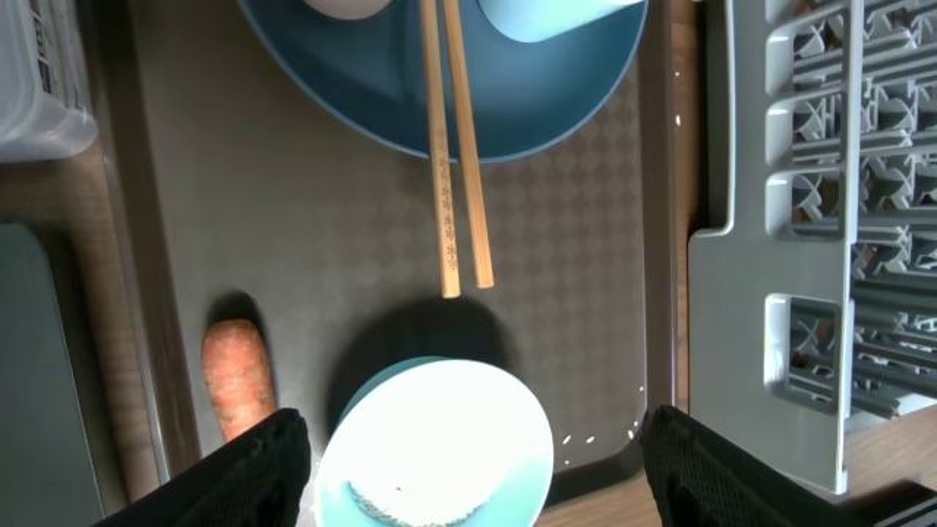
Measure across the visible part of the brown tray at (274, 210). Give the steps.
Physical size: about 30.3 cm
Edges: (124, 251), (672, 252)
Size in the image = sqrt((672 - 124)^2 + (252 - 251)^2) = 548 px
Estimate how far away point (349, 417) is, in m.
0.209
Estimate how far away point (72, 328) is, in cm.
20.5
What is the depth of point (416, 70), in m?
0.248
